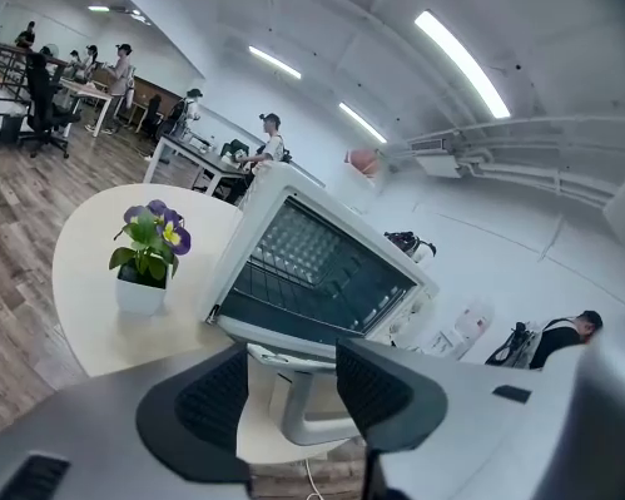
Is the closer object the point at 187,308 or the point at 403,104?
the point at 187,308

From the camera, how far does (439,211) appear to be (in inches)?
124.87

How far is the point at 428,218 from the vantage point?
10.779 ft

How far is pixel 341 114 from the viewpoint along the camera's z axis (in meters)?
4.162

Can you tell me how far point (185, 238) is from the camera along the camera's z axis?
0.191m

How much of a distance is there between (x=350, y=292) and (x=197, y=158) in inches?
69.21

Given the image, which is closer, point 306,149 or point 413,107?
point 413,107

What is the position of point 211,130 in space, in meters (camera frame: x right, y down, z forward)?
(-2.446, -2.979, 3.820)

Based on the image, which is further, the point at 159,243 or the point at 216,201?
the point at 216,201

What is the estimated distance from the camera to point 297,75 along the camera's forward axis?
293.0 centimetres

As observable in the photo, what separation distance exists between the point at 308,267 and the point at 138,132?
5674 mm

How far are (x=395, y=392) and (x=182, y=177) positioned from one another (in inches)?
150.26

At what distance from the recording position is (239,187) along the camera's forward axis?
2.681 m

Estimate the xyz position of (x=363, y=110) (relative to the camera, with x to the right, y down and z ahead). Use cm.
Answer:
(122.6, -314.6, 371.0)

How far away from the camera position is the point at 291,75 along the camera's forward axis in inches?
137.70

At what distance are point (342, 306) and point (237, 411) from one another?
44.5cm

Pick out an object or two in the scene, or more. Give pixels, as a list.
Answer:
- handle (301, 405)

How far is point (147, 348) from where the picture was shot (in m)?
0.171
